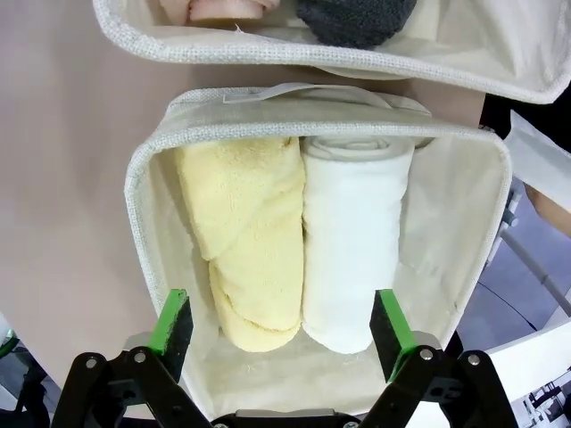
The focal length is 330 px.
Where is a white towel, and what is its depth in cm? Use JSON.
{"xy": [358, 176], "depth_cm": 19.2}
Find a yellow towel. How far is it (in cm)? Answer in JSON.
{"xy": [243, 185], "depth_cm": 17.2}
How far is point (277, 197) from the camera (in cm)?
18.9
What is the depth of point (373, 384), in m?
0.297
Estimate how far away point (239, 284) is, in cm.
22.5
